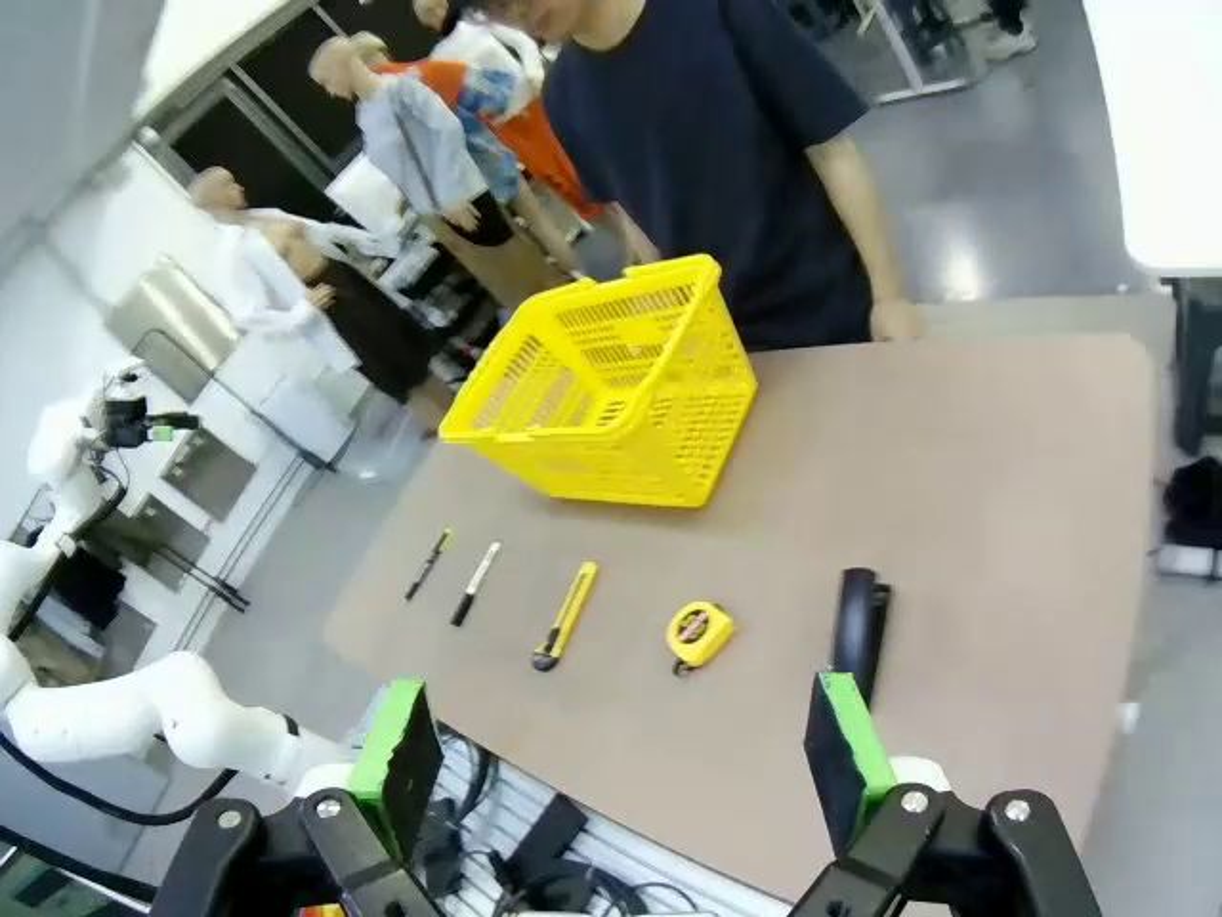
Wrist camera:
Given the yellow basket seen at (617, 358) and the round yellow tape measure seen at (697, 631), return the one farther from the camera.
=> The yellow basket.
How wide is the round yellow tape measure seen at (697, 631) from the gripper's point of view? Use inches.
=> 2.4 inches.
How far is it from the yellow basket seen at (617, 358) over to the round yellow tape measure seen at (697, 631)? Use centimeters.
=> 44.9 centimeters.
